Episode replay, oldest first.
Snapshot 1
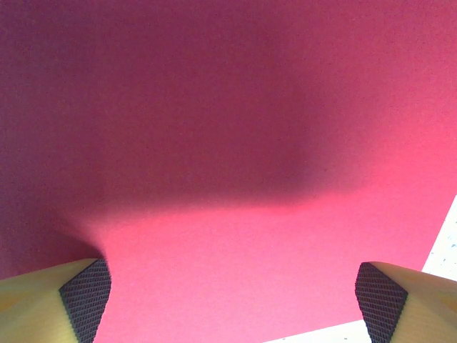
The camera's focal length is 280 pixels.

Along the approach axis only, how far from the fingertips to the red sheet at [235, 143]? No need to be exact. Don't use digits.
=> Eighteen millimetres.
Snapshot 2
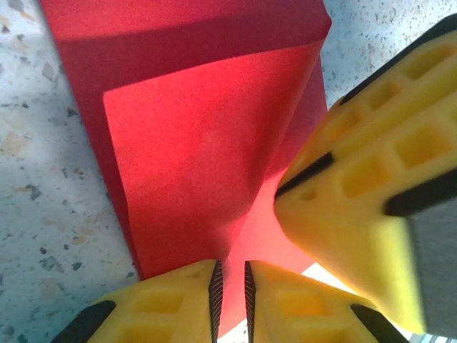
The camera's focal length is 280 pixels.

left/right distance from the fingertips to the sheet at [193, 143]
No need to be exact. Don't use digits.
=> Left eleven millimetres.
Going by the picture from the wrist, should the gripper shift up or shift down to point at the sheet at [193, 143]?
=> Up.
